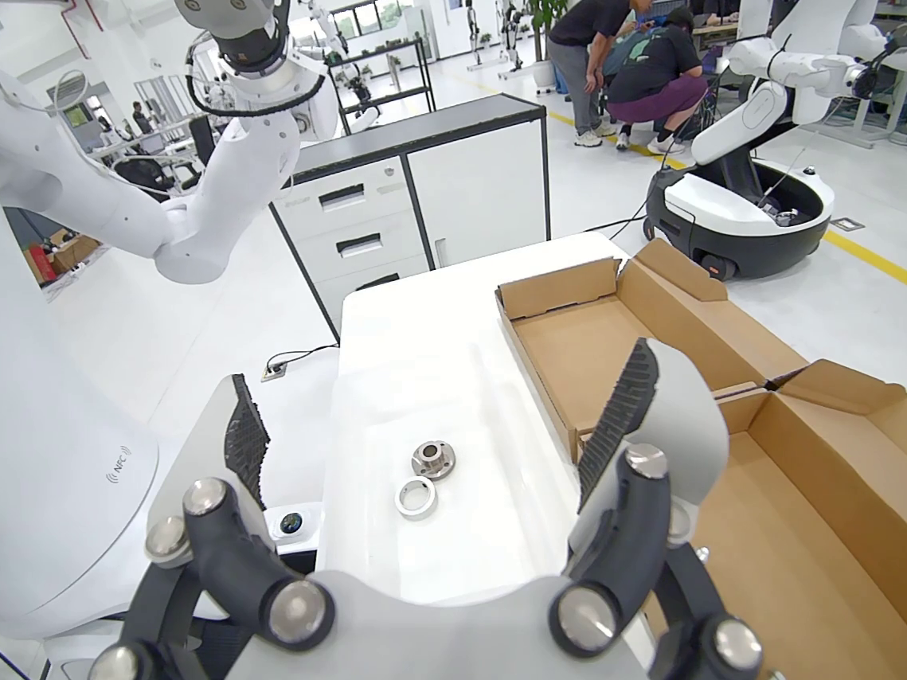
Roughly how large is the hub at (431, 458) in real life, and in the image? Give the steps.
True span ≈ 5.1 cm
Edges: (414, 452), (453, 467)
Apparent span = √((453 − 414)² + (467 − 452)²) = 42 px
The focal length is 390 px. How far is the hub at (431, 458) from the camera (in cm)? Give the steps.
Distance = focal length × true span / apparent span = 390 × 5.1 / 42 = 47.4 cm
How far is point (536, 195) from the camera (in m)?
1.061
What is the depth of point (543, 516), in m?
0.409
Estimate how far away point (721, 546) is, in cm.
34.7
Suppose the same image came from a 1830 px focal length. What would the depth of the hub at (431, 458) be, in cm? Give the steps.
Distance = focal length × true span / apparent span = 1830 × 5.1 / 42 = 222.2 cm
